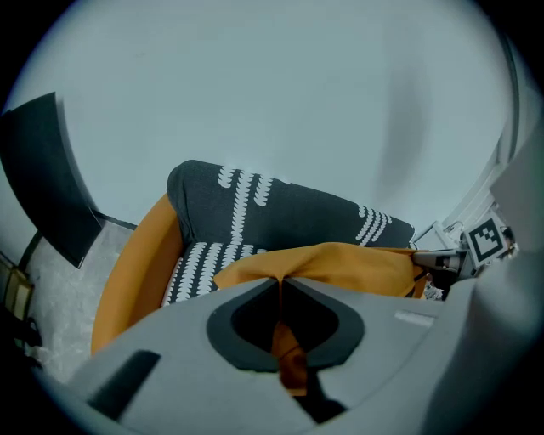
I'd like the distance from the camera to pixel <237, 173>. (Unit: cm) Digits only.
44.5

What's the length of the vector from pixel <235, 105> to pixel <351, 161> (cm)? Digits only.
46.4

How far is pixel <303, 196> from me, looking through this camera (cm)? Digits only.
50.6

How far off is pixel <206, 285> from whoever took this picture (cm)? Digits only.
39.7

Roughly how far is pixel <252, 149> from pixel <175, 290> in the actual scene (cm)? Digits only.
57.1

